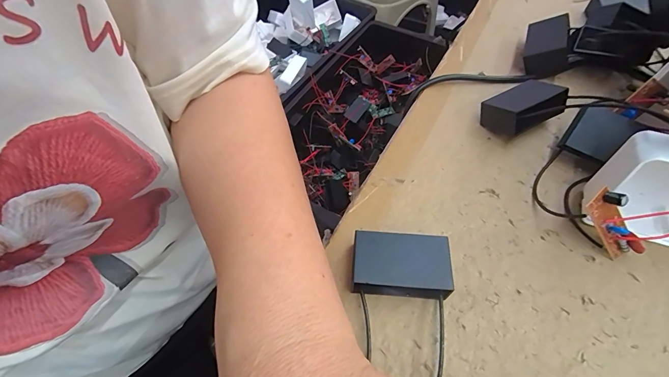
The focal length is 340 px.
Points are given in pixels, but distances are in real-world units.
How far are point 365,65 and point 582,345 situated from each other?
0.684 m

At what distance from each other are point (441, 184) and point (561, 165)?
0.273 feet

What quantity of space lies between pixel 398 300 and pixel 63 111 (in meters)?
0.178

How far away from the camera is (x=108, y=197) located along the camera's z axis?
0.181 m

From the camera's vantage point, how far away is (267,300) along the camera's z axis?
0.125 meters

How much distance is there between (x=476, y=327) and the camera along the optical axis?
16.9 centimetres

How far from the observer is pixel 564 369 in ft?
0.520

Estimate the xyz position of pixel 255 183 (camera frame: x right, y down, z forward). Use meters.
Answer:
(-0.039, -0.003, 0.168)

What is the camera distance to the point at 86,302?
22.3cm

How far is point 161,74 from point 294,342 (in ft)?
0.526

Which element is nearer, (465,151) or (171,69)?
(171,69)

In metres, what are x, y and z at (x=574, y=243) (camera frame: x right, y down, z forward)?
(0.135, 0.031, 0.192)

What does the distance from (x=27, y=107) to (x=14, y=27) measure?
0.098ft

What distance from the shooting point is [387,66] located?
733mm

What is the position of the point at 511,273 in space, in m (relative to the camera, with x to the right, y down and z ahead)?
(0.095, 0.045, 0.183)

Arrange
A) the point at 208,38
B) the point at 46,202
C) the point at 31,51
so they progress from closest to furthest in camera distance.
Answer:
the point at 31,51
the point at 46,202
the point at 208,38

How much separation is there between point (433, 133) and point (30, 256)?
24.8 centimetres

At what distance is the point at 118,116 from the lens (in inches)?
6.51

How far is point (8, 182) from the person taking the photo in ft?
0.476

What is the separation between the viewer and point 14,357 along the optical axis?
0.644 feet

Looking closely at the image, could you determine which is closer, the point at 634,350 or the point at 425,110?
the point at 634,350

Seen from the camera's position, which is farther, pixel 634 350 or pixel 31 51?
pixel 634 350

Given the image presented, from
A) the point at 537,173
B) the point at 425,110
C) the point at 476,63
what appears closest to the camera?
the point at 537,173
